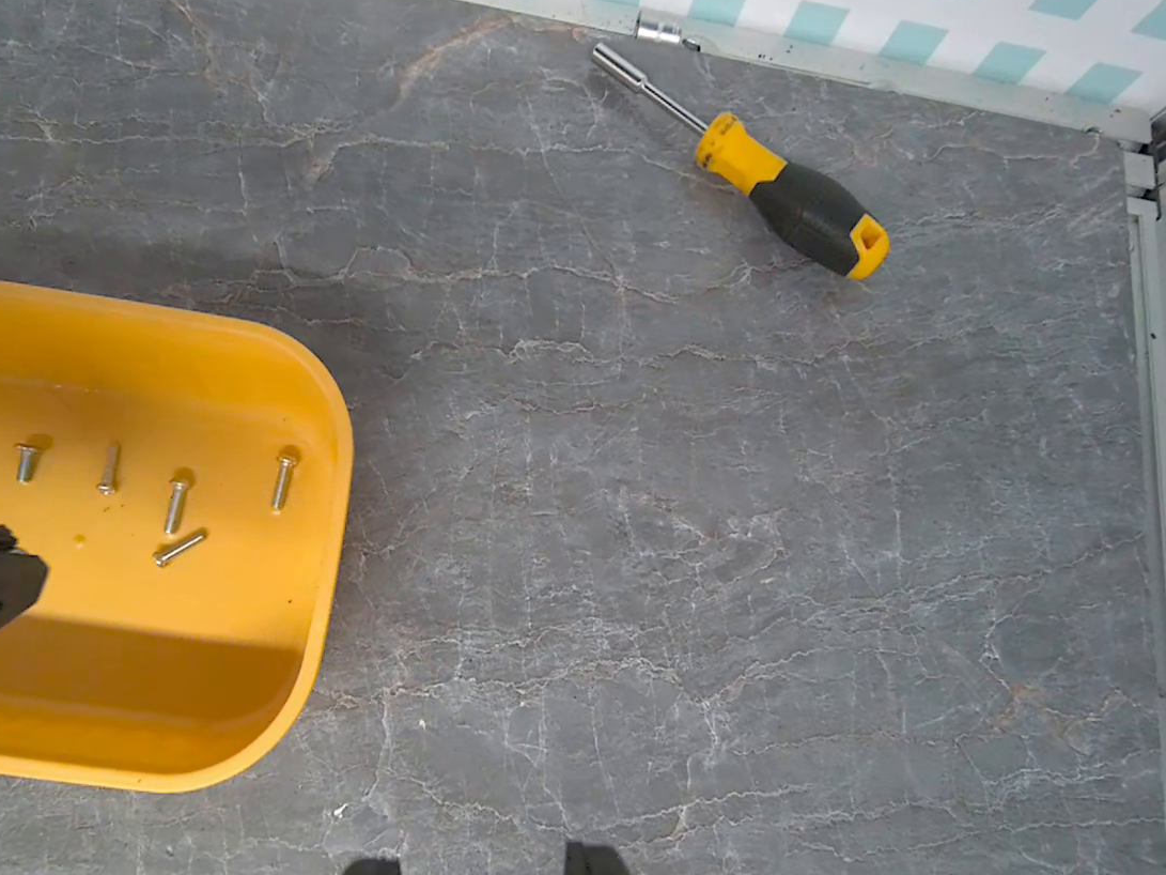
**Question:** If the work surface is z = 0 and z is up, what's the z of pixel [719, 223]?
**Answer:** Roughly 0.0cm.

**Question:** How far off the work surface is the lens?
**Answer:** Roughly 33.7cm.

